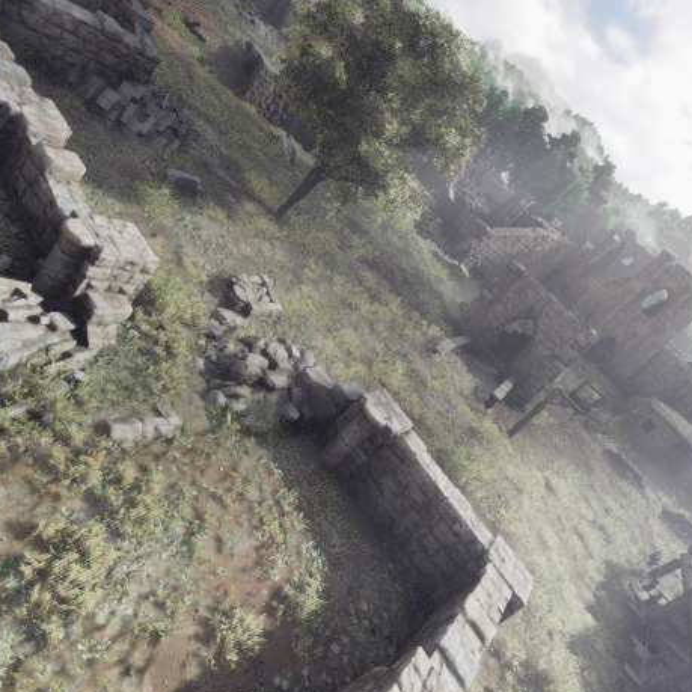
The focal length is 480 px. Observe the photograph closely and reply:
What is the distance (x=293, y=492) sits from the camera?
11397 mm

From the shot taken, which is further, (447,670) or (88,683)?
(447,670)

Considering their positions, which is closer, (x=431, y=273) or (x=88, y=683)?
(x=88, y=683)

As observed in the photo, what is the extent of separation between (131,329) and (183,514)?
4.51 meters

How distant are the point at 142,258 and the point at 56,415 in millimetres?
3405

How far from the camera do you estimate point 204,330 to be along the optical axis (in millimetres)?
12850

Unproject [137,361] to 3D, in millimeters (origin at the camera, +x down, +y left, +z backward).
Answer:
(287, 4395, -10988)

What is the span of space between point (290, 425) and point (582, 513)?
1675cm

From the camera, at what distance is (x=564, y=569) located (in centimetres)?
1655

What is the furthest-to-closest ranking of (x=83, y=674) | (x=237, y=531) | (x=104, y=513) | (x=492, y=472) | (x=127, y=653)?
(x=492, y=472)
(x=237, y=531)
(x=104, y=513)
(x=127, y=653)
(x=83, y=674)

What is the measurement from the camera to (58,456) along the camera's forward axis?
27.9ft

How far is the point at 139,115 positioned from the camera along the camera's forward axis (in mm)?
17718

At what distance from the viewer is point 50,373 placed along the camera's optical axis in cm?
921

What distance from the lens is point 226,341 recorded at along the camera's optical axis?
42.6ft

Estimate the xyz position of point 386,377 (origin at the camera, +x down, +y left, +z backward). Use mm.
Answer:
(1136, -1612, -17970)

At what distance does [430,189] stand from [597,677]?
4036 centimetres

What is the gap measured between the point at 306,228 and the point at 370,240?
17.6 feet

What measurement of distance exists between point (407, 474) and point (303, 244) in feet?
40.1

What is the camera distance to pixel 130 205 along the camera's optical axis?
47.9ft

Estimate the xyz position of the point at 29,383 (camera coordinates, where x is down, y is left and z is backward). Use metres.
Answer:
(0.60, 5.25, -8.82)

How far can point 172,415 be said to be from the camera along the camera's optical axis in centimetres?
1046

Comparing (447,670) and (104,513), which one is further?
(104,513)

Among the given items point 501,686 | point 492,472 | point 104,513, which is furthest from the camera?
point 492,472
